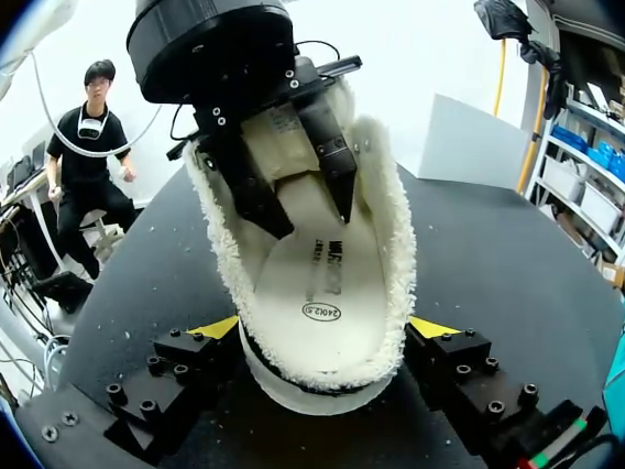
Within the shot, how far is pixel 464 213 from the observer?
9.79 inches

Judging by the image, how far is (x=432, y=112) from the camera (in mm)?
272

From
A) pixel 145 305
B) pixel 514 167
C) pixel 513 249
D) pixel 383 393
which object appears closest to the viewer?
pixel 383 393

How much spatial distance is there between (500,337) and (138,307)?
0.246m

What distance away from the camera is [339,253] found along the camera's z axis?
130 millimetres

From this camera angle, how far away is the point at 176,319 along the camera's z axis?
0.385 ft

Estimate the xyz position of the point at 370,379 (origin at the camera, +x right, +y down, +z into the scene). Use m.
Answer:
(0.019, 0.050, 0.067)

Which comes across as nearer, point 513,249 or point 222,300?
point 222,300

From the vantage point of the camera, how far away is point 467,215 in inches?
9.59

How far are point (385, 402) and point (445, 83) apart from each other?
5.866 feet

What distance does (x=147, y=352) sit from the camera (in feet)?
0.312

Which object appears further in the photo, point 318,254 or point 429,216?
point 429,216

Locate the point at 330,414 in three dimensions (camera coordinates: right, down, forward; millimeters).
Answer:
(7, 78, 78)

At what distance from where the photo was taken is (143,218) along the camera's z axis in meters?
0.209

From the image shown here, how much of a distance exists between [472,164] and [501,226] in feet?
0.507

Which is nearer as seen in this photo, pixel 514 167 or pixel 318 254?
pixel 318 254

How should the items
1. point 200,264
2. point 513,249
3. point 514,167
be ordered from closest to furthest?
point 200,264, point 513,249, point 514,167

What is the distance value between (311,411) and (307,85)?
0.161m

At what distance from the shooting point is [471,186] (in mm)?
336

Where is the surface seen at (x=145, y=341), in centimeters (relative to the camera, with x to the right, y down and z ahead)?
(-10.0, 6.2, 10.1)

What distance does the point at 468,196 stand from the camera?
0.295 metres

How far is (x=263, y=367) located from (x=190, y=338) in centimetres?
3.1

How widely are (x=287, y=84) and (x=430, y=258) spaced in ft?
0.547
